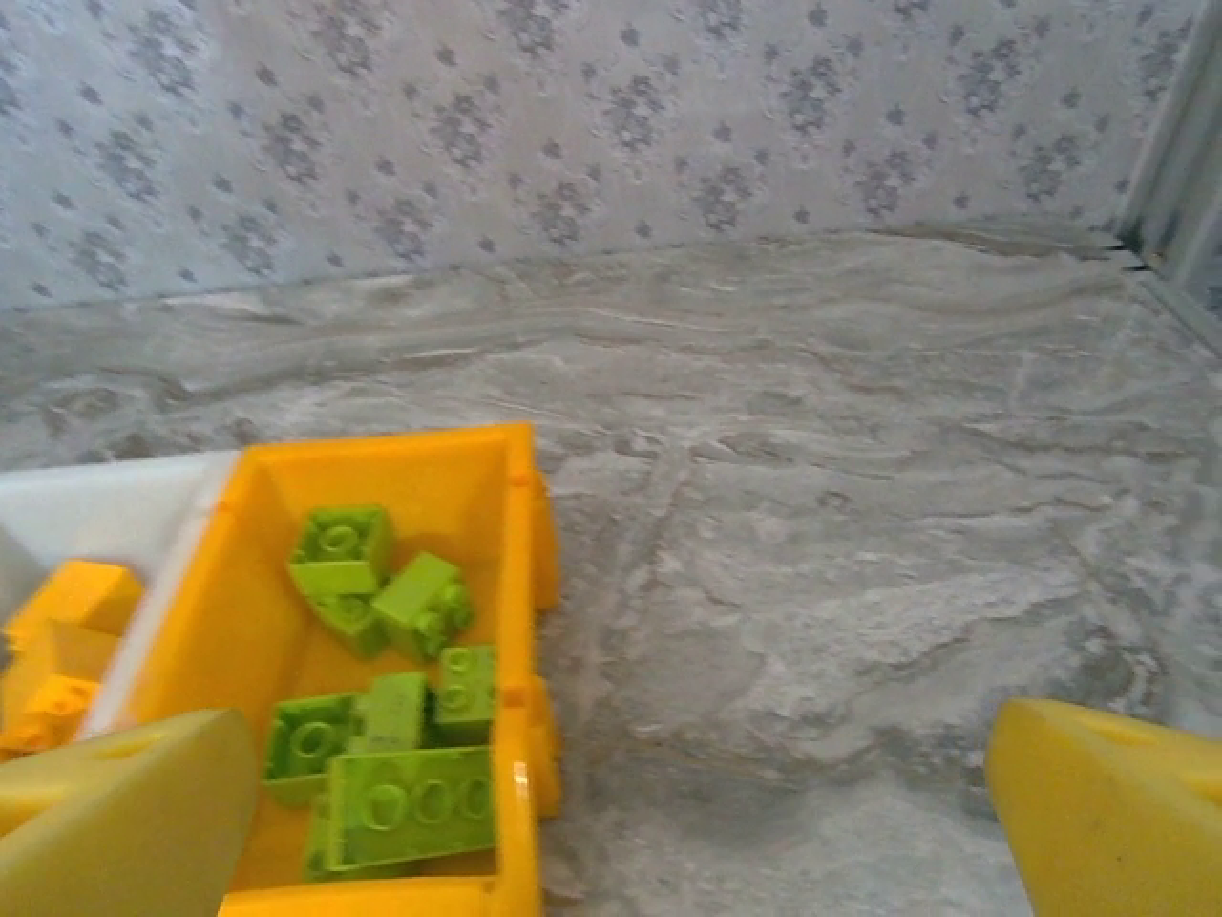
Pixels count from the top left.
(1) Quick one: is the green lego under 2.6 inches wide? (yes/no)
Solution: yes
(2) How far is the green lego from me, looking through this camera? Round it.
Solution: approx. 10 inches
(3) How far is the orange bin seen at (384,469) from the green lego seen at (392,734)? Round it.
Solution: approx. 4 inches
